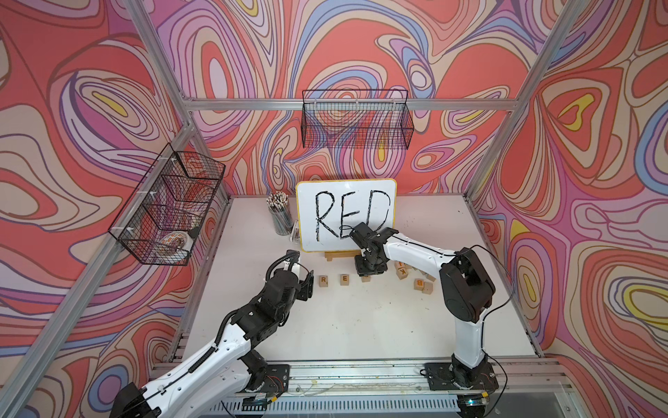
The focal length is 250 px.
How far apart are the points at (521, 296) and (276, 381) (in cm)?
88.8
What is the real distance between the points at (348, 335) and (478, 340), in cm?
39.0
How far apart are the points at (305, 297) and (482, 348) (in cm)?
45.3
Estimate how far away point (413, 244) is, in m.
0.616
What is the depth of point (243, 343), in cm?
51.4
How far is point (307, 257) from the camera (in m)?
0.963
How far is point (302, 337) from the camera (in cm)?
83.1
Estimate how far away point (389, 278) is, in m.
0.947
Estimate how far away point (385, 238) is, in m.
0.679
